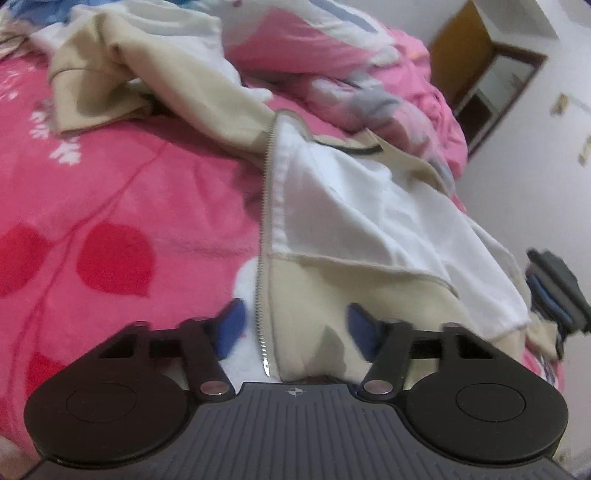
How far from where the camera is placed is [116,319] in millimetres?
103

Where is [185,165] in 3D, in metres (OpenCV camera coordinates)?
(-0.089, -0.062, 0.204)

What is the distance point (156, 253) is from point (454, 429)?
0.150 metres

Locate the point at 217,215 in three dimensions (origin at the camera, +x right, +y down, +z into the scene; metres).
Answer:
(-0.055, -0.020, 0.186)

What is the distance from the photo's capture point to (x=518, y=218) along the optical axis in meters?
1.303

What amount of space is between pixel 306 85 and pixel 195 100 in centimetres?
44.9

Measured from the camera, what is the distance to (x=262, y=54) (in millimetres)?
492

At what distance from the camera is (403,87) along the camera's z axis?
0.698 metres

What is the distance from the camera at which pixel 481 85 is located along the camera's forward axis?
2.002m

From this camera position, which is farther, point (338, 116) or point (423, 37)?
point (423, 37)

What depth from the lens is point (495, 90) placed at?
1823 mm

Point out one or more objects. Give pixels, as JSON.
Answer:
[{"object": "metal zipper", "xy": [265, 206]}]

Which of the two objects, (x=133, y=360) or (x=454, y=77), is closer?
(x=133, y=360)

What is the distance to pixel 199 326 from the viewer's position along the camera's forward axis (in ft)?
0.299

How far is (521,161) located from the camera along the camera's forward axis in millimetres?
1350

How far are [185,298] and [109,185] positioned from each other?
0.092 m

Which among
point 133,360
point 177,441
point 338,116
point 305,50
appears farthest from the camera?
point 338,116

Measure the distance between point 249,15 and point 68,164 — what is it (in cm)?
49.0
